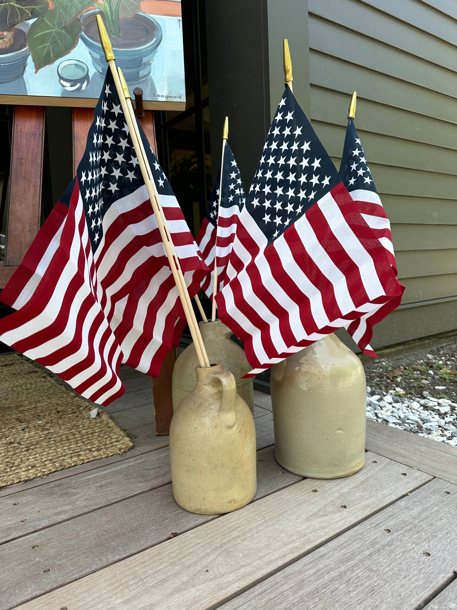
Give me the width of the stoneware jug at (213, 446), please.
Options: 12.8 centimetres | 29.4 centimetres | 19.4 centimetres
Answer:
12.8 centimetres
depth from camera for the jug handle at (227, 398)
Options: 95.4 centimetres | 154.8 centimetres
Answer:
95.4 centimetres
What's the span of the stoneware jug at (213, 446) along its longest direction?
Options: 33.6 centimetres | 22.6 centimetres
Answer:
22.6 centimetres
How much is the width of the jug handle at (227, 398)?
Options: 20.3 centimetres | 2.0 centimetres | 4.4 centimetres | 9.4 centimetres
Answer:
2.0 centimetres
Figure out the length of the jug handle at (227, 398).
Options: 77.7 centimetres | 8.5 centimetres | 37.1 centimetres | 17.7 centimetres
Answer:
8.5 centimetres
